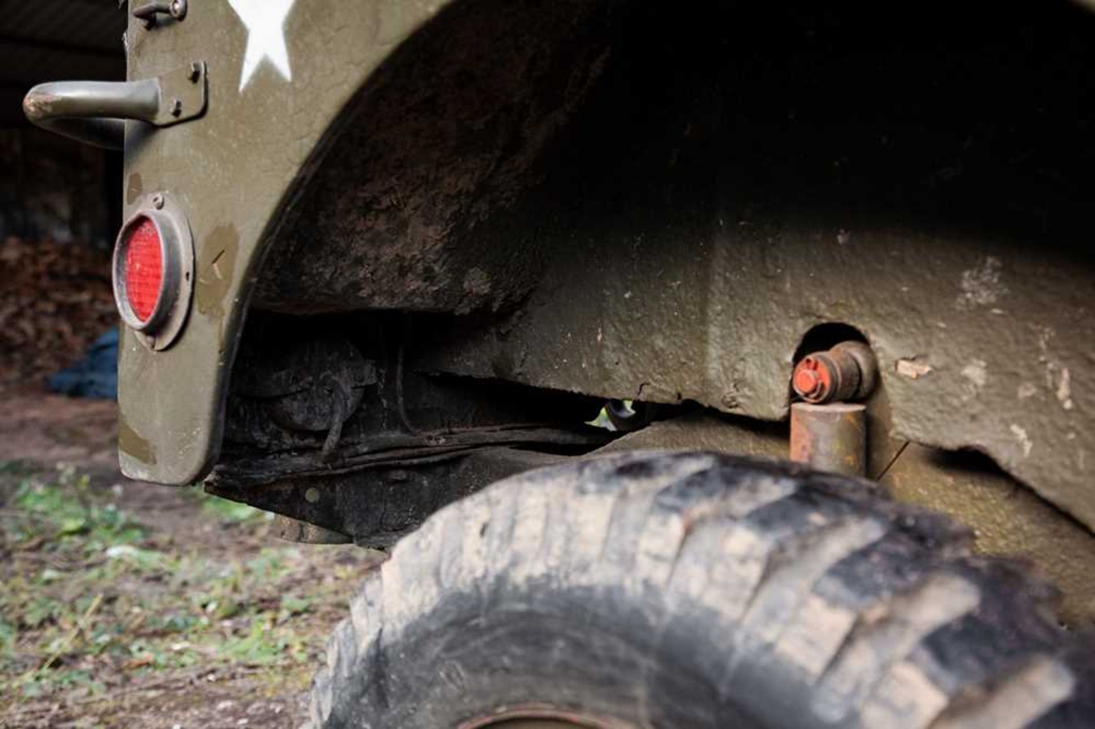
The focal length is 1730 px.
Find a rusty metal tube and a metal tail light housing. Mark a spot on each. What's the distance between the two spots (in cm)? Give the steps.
Rusty metal tube: at (830, 437), depth: about 114.8 cm
Metal tail light housing: at (166, 274), depth: about 119.1 cm
Gap in the image plane: about 46.4 cm
Depth gap = 119.1 - 114.8 = 4.3 cm
Total distance = sqrt(gap in the image plane^2 + depth gap^2) = sqrt(46.4^2 + 4.3^2) = 46.6 cm
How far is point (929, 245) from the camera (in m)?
1.120
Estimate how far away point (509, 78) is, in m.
1.209
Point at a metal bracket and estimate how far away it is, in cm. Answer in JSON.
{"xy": [117, 105], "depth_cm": 122.3}
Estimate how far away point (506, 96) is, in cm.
122.6
